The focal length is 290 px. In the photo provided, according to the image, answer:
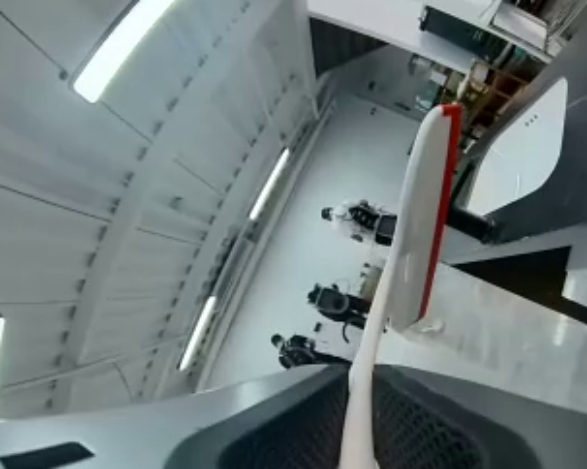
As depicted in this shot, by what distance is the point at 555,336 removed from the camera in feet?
3.156

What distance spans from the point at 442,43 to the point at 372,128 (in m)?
2.304

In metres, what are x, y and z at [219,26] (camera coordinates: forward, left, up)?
(2.411, 0.759, 1.897)

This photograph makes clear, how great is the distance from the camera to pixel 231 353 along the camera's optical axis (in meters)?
5.012

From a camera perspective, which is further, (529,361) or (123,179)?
(123,179)

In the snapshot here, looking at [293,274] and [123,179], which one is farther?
[293,274]

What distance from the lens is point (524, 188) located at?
1.524 feet

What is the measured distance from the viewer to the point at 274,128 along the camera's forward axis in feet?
13.440

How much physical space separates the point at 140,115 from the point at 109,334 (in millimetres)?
2225

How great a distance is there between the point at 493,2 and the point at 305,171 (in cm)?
386.5

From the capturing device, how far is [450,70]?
3.128 m

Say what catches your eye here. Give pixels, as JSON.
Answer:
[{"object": "blade", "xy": [431, 214]}]

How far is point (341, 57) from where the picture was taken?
4326mm

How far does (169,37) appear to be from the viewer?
6.615 feet

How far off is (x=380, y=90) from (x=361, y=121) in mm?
701

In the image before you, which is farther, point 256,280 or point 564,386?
point 256,280

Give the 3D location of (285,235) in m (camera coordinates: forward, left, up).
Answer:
(5.086, 0.137, -0.017)

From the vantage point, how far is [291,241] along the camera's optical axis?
199.11 inches
